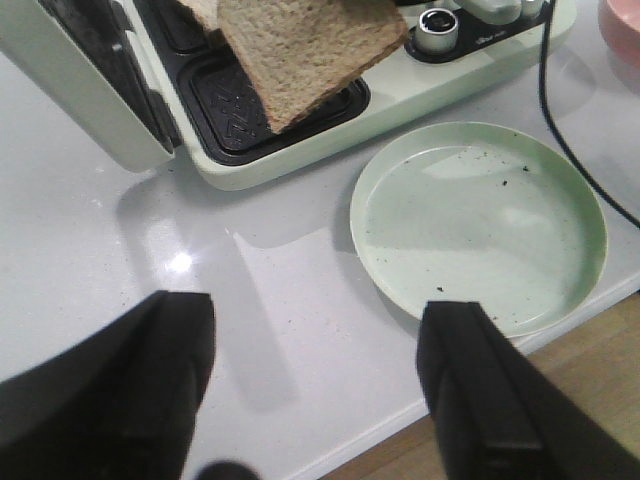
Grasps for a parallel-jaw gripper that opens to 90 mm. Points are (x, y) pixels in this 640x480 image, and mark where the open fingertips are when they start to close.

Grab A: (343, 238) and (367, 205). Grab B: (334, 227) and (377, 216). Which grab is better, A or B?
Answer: B

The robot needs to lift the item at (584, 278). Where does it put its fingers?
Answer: [[546, 222], [626, 234]]

